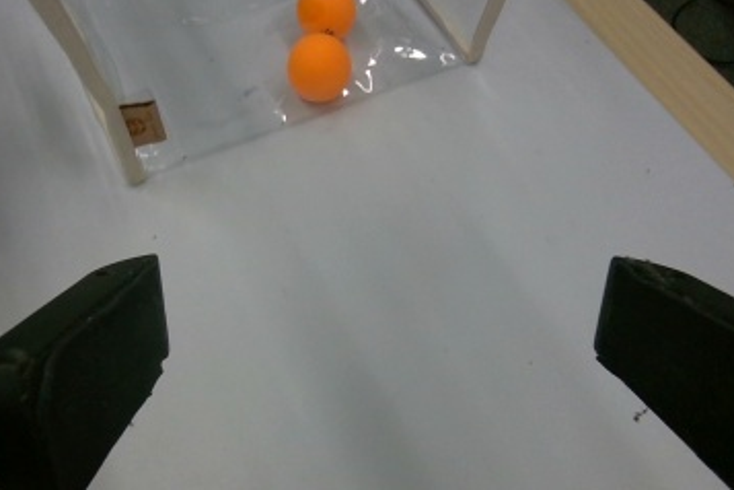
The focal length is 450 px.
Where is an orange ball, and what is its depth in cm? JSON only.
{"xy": [319, 62], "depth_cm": 27.0}
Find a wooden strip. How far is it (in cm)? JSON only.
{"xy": [714, 112], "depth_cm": 34.7}
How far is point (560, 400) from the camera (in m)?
0.232
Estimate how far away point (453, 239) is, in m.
0.263
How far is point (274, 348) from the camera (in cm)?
23.0
